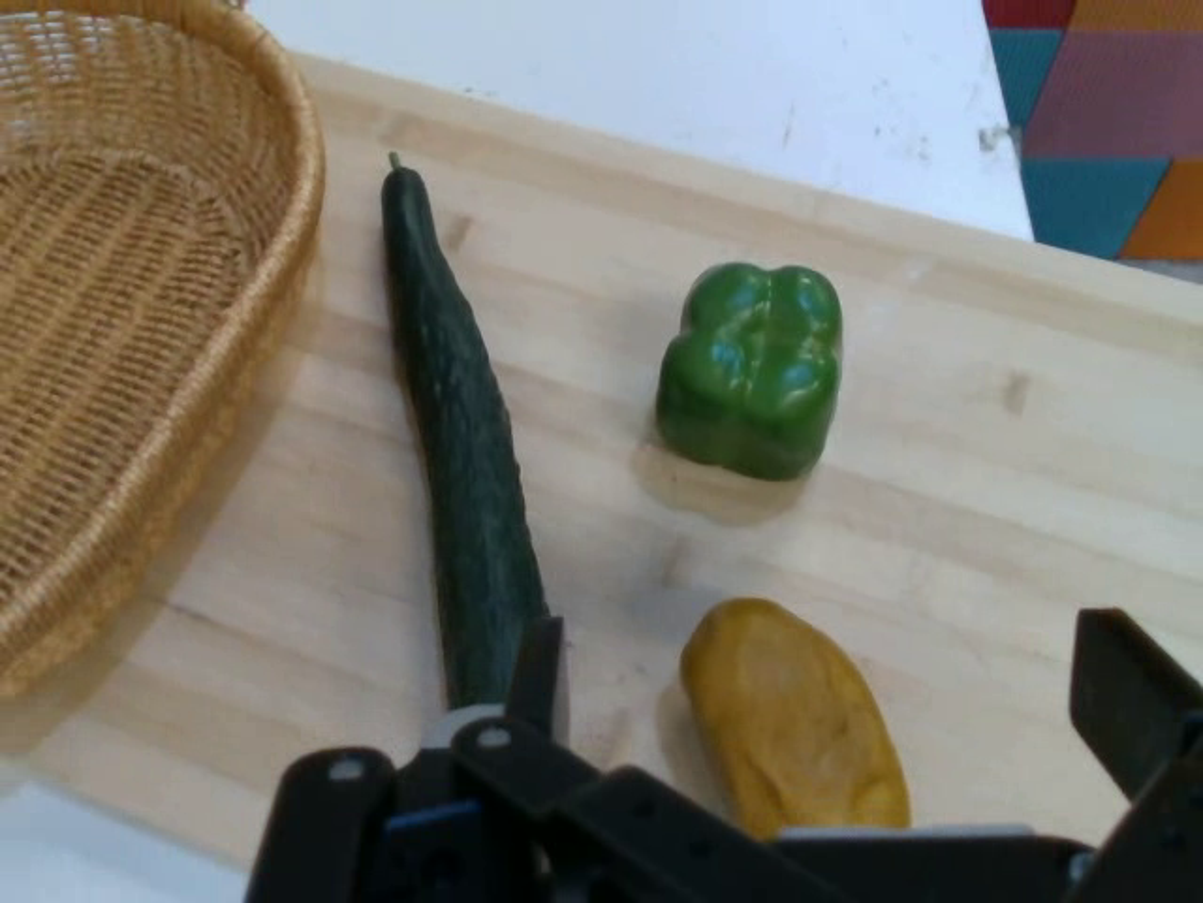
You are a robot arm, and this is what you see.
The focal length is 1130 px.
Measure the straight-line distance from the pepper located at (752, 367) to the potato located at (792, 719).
Estimated: 0.115 metres.
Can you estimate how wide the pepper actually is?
Close to 0.059 metres.
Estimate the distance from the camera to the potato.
That's 0.344 metres.
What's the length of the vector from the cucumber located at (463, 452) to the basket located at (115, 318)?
Around 0.177 metres.
